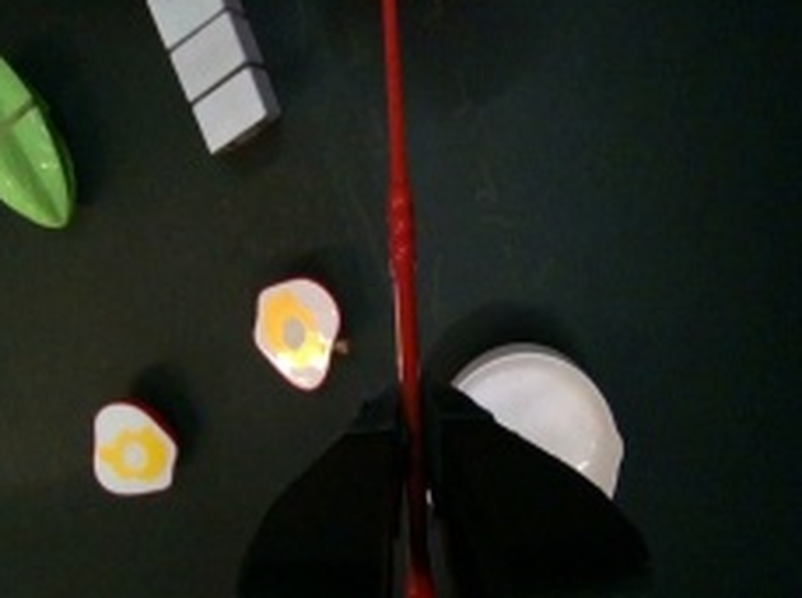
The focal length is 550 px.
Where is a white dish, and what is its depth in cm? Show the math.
Location: (537, 393)
Edges: (482, 358), (622, 451)
Apparent span = sqrt((622 - 482)^2 + (451 - 358)^2) = 168 px
Physical span: about 9.8 cm
Distance from the camera = focal length * physical span / apparent span = 550 * 9.8 / 168 = 32.1 cm
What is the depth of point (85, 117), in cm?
33.5
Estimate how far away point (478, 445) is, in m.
0.104
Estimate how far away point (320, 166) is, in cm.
33.3
